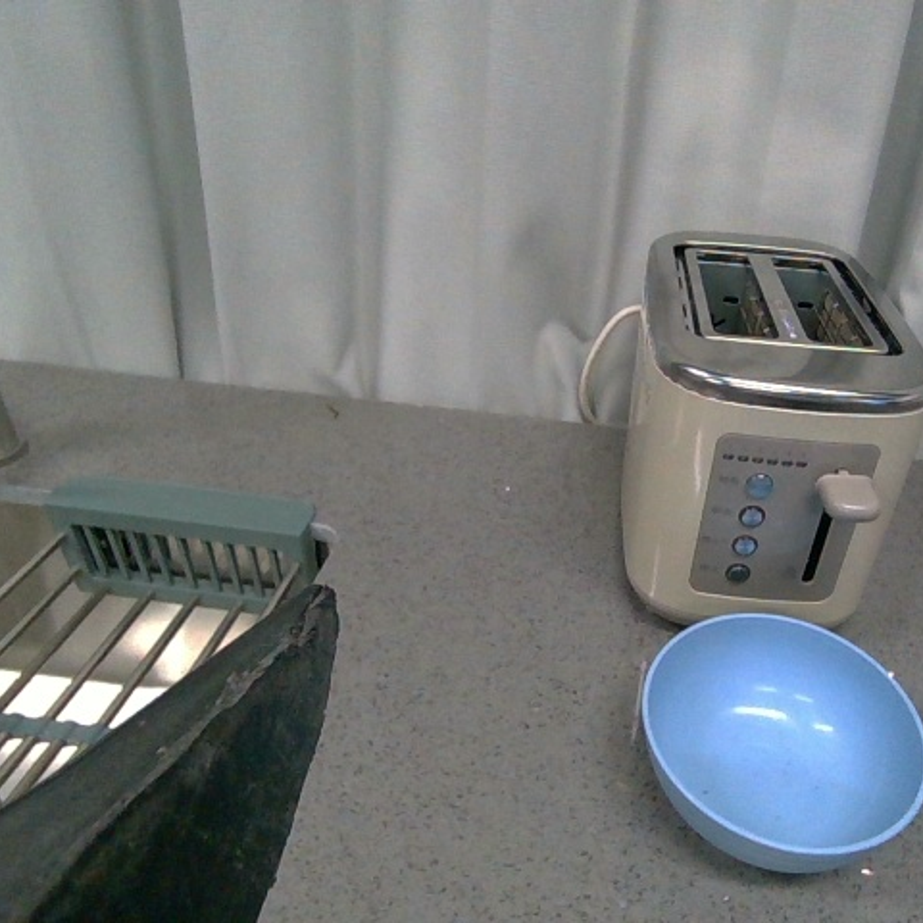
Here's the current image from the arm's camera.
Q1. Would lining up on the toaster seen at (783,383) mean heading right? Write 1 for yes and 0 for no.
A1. 1

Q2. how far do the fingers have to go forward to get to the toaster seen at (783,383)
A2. 0.270 metres.

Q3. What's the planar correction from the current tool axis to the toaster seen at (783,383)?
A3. Right: 0.092 metres / down: 0.084 metres.

